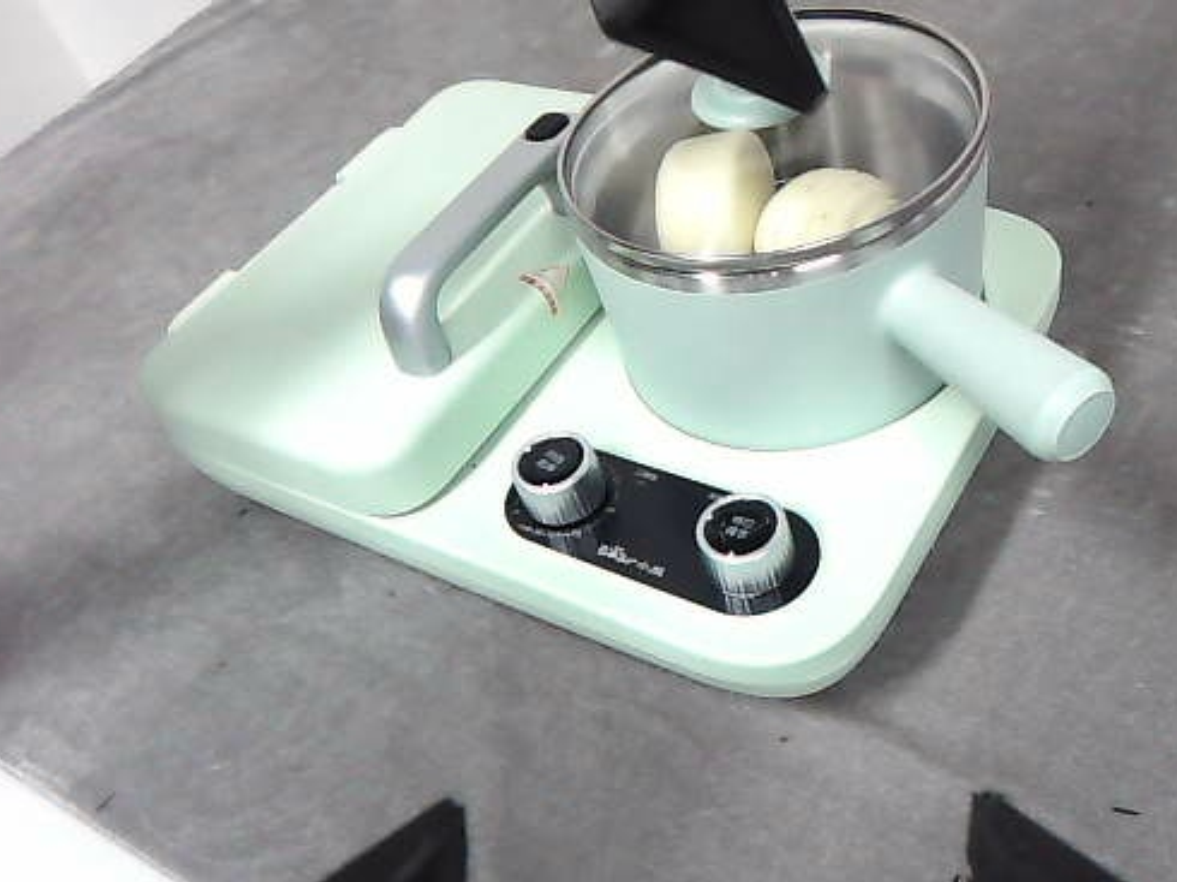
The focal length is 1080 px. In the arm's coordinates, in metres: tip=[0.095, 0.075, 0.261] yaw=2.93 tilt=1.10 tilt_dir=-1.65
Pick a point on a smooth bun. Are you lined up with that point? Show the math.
Smooth bun: at (712, 193)
Spot straight below the gripper: below the image
Gap right in the image ≈ -0.028 m
Gap up in the image ≈ 0.330 m
Image right, in the arm's axes = (cos(yaw), sin(yaw)) = (cos(2.93), sin(2.93)) = (-0.978, 0.210)
Image up, in the arm's axes = (-sin(yaw), cos(yaw)) = (-0.210, -0.978)
Move = gap right × image right + gap up × image up = -0.028 × (-0.978, 0.210) + 0.330 × (-0.210, -0.978) = (-0.042, -0.329) m
New position = tip + move = (0.095, 0.075) + (-0.042, -0.329) = (0.053, -0.254) m
Distance to move = √((-0.042)² + (-0.329)²) = 0.332 m
Lined up (within 0.02 m)? 0.332 ≥ 0.02, so no
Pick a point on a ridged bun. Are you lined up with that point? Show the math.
Ridged bun: at (827, 207)
Spot straight below the gripper: below the image
Gap right in the image ≈ 0.015 m
Gap up in the image ≈ 0.308 m
Image right, in the arm's axes = (cos(yaw), sin(yaw)) = (cos(2.93), sin(2.93)) = (-0.978, 0.210)
Image up, in the arm's axes = (-sin(yaw), cos(yaw)) = (-0.210, -0.978)
Move = gap right × image right + gap up × image up = 0.015 × (-0.978, 0.210) + 0.308 × (-0.210, -0.978) = (-0.079, -0.298) m
New position = tip + move = (0.095, 0.075) + (-0.079, -0.298) = (0.016, -0.223) m
Distance to move = √((-0.079)² + (-0.298)²) = 0.308 m
Lined up (within 0.02 m)? 0.308 ≥ 0.02, so no
